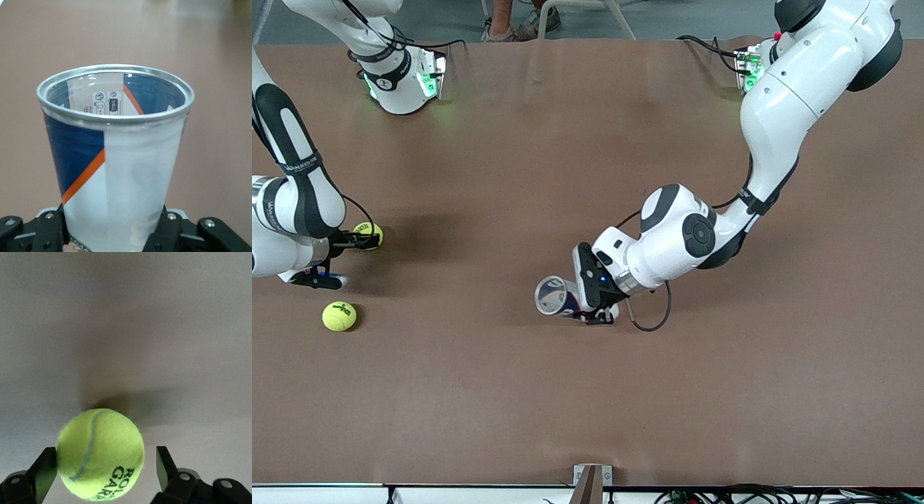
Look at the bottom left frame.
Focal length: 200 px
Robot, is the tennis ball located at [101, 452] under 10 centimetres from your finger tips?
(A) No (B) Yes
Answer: B
